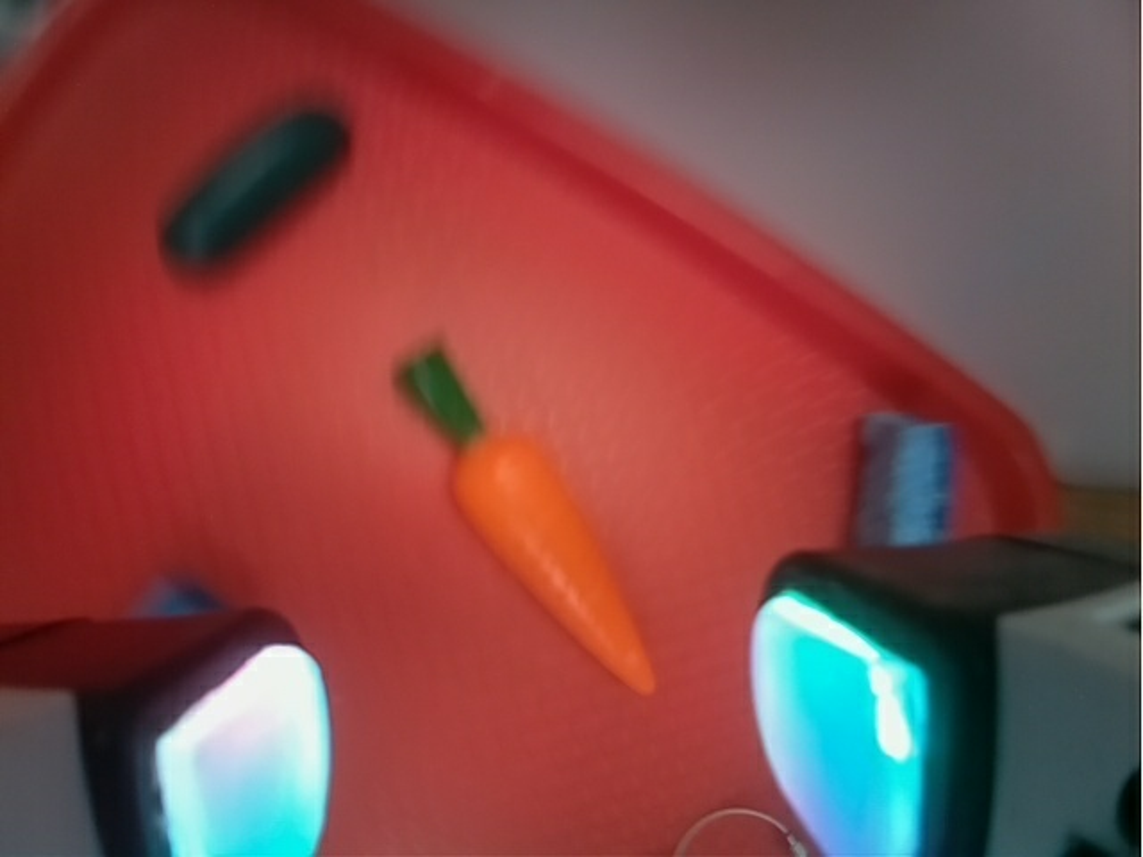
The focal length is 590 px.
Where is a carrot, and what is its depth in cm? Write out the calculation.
Pixel: (513, 499)
Opposite edges: (427, 353), (623, 681)
Span in pixels = √((623 − 427)² + (681 − 353)²) = 382 px
Physical span ≈ 11.5 cm
Distance from the camera = focal length × physical span ÷ span in pixels = 590 × 11.5 ÷ 382 = 17.8 cm
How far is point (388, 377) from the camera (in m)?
0.185
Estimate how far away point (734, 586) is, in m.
0.197
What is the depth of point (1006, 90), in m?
0.220
